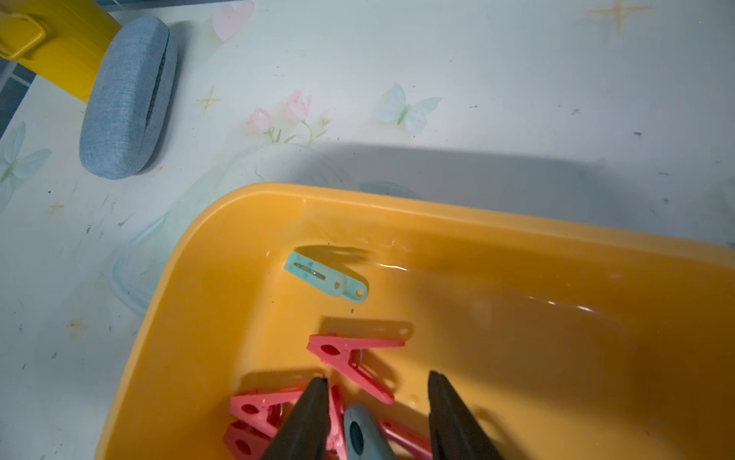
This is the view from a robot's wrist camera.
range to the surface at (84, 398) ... 0.20 m
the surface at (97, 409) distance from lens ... 0.20 m
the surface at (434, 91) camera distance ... 0.19 m
